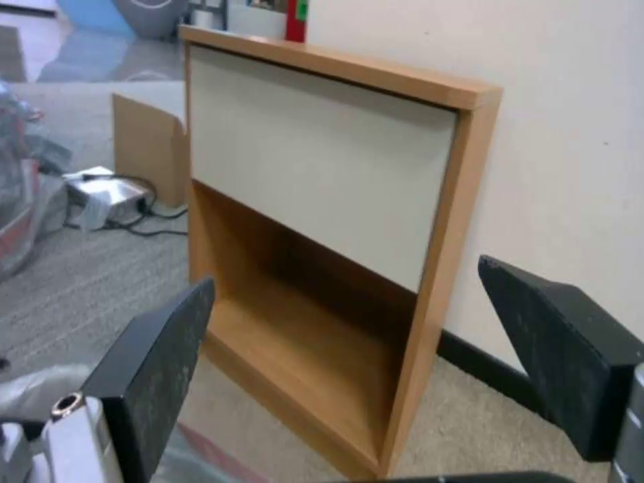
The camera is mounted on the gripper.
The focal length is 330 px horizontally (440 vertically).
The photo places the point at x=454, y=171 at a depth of 0.313 metres.
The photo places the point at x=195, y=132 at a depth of 0.480 metres.
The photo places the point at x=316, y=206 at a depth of 0.412 metres.
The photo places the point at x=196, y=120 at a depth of 0.473 metres.
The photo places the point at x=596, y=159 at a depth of 0.530 metres.
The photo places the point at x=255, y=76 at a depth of 0.401 metres.
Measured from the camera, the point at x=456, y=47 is 0.592 metres away.
